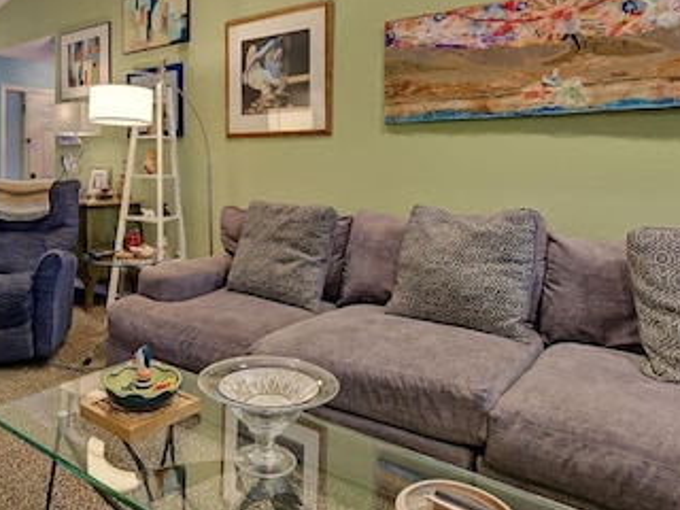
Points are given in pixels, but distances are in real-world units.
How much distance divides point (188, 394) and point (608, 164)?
1.89 m

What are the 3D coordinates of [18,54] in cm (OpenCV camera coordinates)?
(-328, -205, 542)

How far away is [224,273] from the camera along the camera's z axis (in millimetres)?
3033

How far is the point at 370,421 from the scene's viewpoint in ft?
6.77

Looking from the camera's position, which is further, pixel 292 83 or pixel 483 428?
pixel 292 83

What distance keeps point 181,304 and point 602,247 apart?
1678 millimetres

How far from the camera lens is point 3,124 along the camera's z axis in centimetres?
574

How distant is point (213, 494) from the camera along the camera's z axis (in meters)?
1.37

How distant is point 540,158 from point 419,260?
0.73 m

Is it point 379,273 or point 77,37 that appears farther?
point 77,37

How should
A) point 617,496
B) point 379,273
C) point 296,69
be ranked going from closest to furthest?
1. point 617,496
2. point 379,273
3. point 296,69

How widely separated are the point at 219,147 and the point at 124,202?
2.29 ft

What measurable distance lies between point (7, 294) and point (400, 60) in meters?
2.25

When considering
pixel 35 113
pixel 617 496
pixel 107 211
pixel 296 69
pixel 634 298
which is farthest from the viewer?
pixel 35 113

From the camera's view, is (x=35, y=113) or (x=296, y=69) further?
(x=35, y=113)

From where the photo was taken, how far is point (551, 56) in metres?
2.61

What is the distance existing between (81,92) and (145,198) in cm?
115

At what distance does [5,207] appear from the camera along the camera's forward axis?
10.8 feet

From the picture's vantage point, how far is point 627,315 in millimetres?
2344

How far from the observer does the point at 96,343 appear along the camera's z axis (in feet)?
11.0

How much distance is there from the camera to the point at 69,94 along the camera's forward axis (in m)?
4.49

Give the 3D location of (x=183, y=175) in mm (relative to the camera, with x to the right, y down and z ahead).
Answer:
(-1061, -538, 3891)

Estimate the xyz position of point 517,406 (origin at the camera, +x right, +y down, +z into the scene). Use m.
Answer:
(0.45, 0.40, 1.82)
